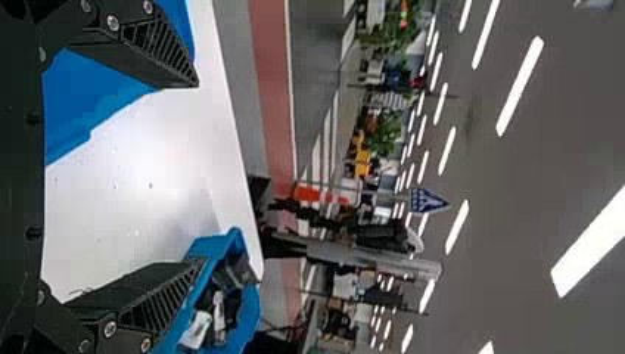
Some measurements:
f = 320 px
**Is the surface at (x=566, y=244) more in the foreground than the surface at (x=363, y=316)?
(A) No
(B) Yes**
(B)

**If you stretched a string from the surface at (x=133, y=123) straight to the surface at (x=111, y=142), how long would it be?
(A) 2.3 cm
(B) 11.4 cm
(C) 6.7 cm
(D) 3.9 cm**
(D)

**Determine whether the surface at (x=89, y=282) or the surface at (x=605, y=92) is closer to the camera.
(A) the surface at (x=605, y=92)
(B) the surface at (x=89, y=282)**
(B)

**What depth would a depth sensor at the camera report for the surface at (x=133, y=123)?
(A) 38.5 cm
(B) 59.0 cm**
(A)

**depth from camera for the surface at (x=111, y=142)
(A) 9.6 cm
(B) 18.5 cm
(C) 35.7 cm
(D) 69.0 cm**
(C)

**Is the surface at (x=70, y=179) out past 70 cm from the camera?
(A) Yes
(B) No**
(B)

